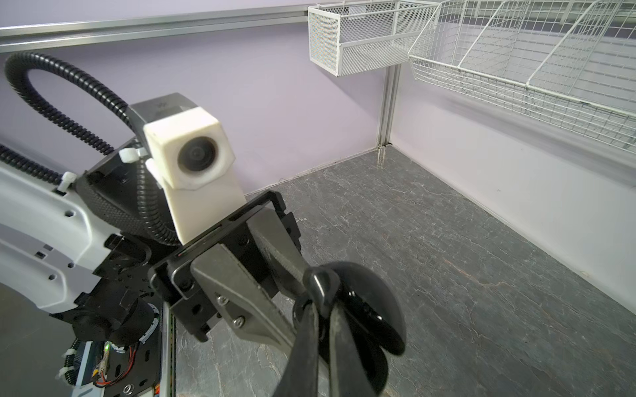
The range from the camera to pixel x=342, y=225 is 54.3 centimeters.
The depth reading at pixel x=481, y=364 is 33.3 centimeters.
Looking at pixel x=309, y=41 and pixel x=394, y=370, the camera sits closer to pixel x=394, y=370.
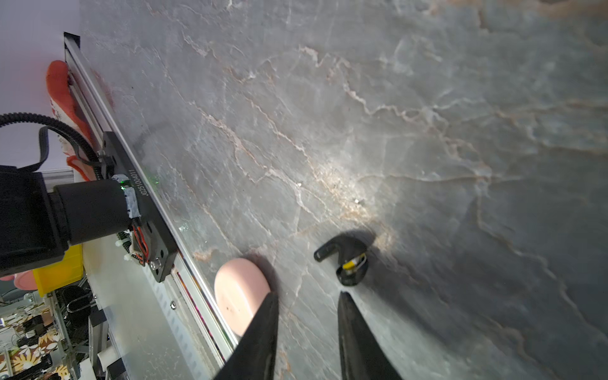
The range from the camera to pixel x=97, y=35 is 27.2 centimeters.
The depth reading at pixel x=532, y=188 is 6.7 centimeters.
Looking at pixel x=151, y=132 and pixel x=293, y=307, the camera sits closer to pixel x=293, y=307.
